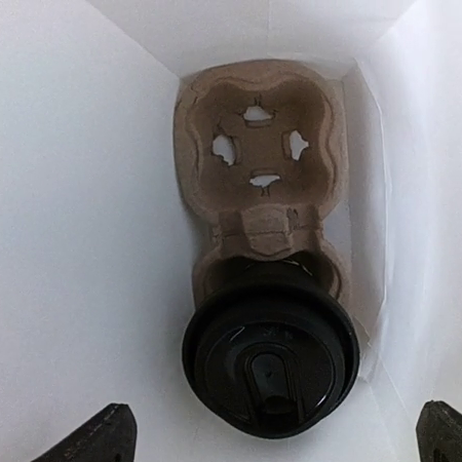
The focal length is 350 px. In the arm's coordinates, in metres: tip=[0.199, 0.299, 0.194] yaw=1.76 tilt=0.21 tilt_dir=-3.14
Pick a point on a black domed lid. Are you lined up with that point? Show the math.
Black domed lid: pixel (271, 356)
Going straight down, the gripper lands at: (270, 338)
Offset right in the picture ≈ 0.000 m
Offset up in the picture ≈ -0.010 m
Picture right, in the arm's axes = (cos(yaw), sin(yaw)) = (cos(1.76), sin(1.76)) = (-0.188, 0.982)
Picture up, in the arm's axes = (-sin(yaw), cos(yaw)) = (-0.982, -0.188)
Move = offset right × picture right + offset up × picture up = 0.000 × (-0.188, 0.982) + (-0.010) × (-0.982, -0.188) = (0.010, 0.002) m
Goal = tip + move = (0.199, 0.299) + (0.010, 0.002) = (0.209, 0.301) m
Distance to move = √(0.010² + 0.002²) = 0.010 m
Lined up (within 0.02 m)? 0.010 < 0.02, so yes
